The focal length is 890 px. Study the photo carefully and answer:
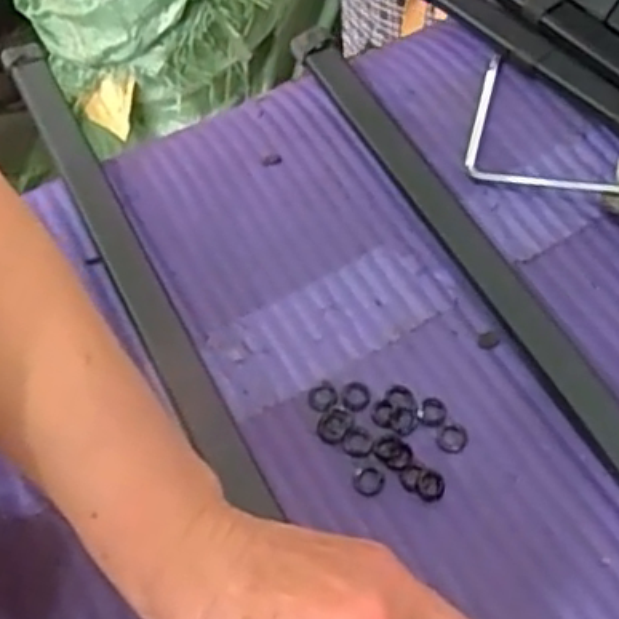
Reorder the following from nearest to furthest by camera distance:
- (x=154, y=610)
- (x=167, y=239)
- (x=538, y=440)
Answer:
(x=154, y=610), (x=538, y=440), (x=167, y=239)

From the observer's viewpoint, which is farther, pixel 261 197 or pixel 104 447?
pixel 261 197

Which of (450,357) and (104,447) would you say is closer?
(104,447)

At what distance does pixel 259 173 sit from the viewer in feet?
1.591

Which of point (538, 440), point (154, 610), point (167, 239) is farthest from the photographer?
point (167, 239)

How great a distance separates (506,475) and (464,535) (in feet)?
0.105

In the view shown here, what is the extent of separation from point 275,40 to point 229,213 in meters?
0.837

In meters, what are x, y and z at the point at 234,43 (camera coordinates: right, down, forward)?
(-0.098, -0.352, 1.166)

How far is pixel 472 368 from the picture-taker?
42.0 centimetres

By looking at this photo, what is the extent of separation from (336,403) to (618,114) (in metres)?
0.219

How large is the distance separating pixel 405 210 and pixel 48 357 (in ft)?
0.699

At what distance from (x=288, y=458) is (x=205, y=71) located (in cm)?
87.4

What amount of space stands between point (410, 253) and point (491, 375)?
7.6 centimetres

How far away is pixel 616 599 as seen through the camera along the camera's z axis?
1.194 ft

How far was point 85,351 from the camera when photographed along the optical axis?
1.038 ft

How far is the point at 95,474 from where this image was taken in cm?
30.5

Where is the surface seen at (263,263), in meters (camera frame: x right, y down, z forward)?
(-0.023, -0.025, 0.461)

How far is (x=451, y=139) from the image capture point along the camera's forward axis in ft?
1.568

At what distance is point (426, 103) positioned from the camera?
1.616 feet

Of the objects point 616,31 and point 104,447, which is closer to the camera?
point 104,447

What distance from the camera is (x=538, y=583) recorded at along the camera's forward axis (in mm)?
370

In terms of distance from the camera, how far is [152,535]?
303 millimetres

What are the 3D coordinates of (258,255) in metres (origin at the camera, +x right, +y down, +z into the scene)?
(-0.025, -0.029, 0.464)
